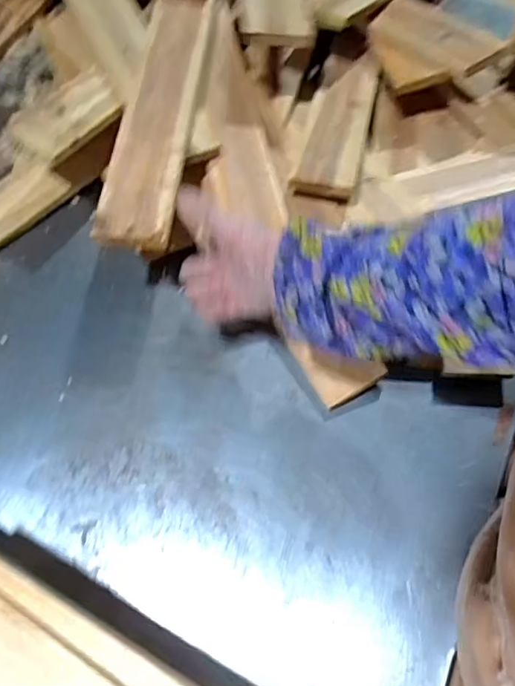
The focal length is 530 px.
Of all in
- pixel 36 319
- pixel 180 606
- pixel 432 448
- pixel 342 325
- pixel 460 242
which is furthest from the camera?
pixel 36 319

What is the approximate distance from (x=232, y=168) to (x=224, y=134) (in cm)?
4.8

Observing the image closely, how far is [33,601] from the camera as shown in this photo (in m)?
0.41

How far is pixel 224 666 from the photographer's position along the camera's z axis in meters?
0.51

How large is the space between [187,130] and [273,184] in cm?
12.0

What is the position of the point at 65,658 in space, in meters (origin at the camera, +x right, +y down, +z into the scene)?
(-0.144, 0.238, 0.387)

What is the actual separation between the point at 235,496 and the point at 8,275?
413 millimetres

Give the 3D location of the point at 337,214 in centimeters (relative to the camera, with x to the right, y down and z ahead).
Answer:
(10.1, -16.1, 66.4)

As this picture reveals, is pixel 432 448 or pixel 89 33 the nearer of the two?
pixel 432 448

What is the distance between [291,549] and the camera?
1.777 ft

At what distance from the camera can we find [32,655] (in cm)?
38.6

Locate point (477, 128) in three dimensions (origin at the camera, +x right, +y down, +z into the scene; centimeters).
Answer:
(29.6, -28.8, 71.6)

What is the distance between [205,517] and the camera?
560mm

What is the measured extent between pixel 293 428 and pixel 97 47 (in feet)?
1.86

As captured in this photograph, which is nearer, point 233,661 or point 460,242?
point 460,242

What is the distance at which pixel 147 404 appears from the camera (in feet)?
2.04

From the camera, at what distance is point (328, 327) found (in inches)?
18.46

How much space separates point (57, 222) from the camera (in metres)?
0.74

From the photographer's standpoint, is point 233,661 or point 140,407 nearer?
point 233,661

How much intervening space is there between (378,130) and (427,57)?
10.4cm

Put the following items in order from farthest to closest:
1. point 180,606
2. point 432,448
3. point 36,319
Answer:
point 36,319 > point 432,448 > point 180,606

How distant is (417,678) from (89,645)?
12.08 inches

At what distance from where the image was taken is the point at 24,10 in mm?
987
